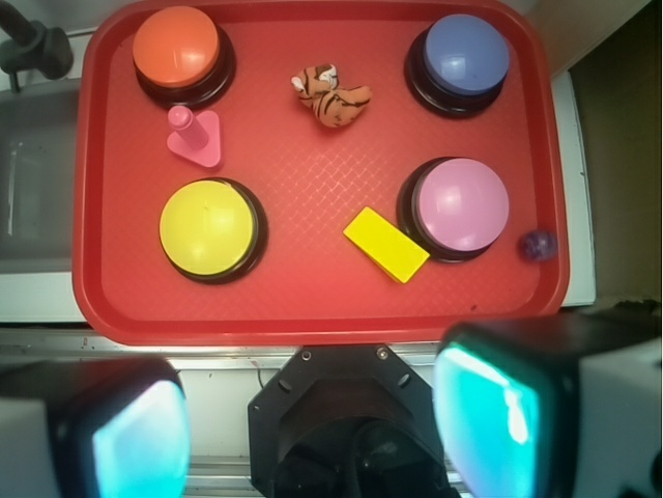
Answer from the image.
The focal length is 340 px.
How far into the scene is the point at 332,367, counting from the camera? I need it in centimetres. Approximately 26.1 centimetres.
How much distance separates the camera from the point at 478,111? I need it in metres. 0.292 metres, roughly.
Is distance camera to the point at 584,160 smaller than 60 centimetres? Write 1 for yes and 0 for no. 1
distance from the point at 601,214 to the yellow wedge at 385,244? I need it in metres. Estimated: 0.204 metres.
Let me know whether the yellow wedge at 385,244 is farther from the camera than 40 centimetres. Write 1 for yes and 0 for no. 0
